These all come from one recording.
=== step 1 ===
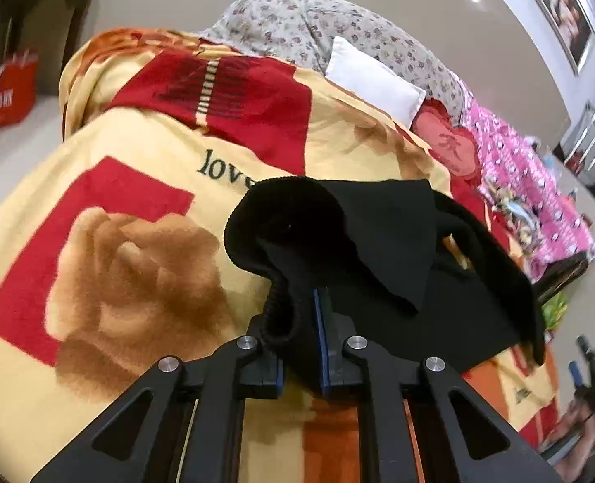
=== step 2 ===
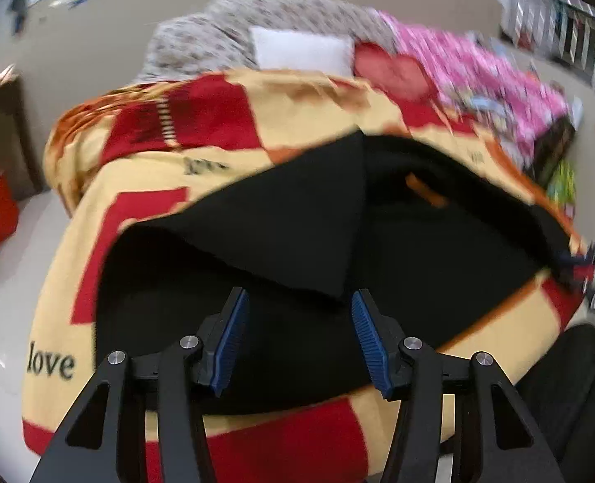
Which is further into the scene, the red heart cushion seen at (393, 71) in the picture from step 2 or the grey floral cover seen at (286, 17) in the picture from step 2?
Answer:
That's the red heart cushion.
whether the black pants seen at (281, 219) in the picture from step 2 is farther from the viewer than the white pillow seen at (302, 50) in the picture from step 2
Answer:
nope
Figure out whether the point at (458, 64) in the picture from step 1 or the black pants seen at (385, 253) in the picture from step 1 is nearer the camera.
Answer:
The black pants seen at (385, 253) in the picture from step 1, it seems.
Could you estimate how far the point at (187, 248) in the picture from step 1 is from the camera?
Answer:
I'd estimate 13.9 centimeters.
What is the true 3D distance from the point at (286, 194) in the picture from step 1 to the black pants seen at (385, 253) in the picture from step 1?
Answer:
They're about 9.0 centimeters apart.
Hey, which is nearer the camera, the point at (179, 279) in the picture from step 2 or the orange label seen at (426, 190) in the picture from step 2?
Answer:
It looks like the point at (179, 279) in the picture from step 2 is nearer.
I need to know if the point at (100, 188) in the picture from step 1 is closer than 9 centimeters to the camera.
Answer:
nope
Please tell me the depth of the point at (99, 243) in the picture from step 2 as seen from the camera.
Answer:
Roughly 17.1 centimeters from the viewpoint.
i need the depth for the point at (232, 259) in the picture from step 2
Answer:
Approximately 15.2 centimeters.
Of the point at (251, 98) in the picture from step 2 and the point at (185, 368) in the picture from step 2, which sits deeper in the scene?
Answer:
The point at (251, 98) in the picture from step 2 lies farther out.
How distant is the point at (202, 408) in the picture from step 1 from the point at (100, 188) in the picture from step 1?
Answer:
Somewhere around 15.6 centimeters.
